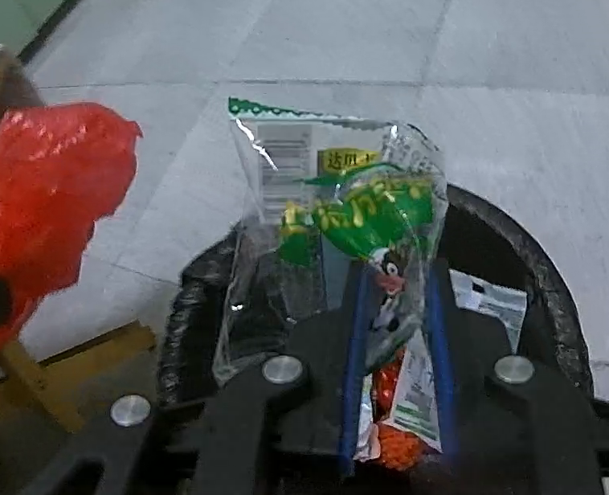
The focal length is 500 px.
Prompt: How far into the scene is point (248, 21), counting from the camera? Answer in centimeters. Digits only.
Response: 117.7

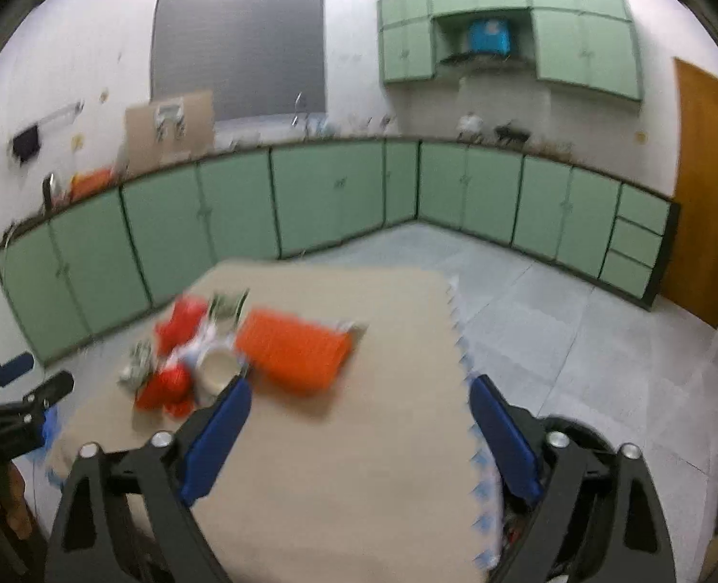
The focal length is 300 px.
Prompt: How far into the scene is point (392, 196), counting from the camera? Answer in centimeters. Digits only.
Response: 222.7

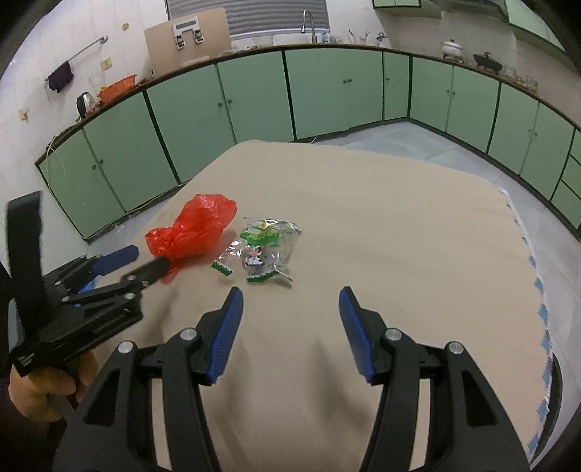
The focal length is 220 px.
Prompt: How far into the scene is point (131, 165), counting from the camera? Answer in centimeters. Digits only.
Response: 101.4

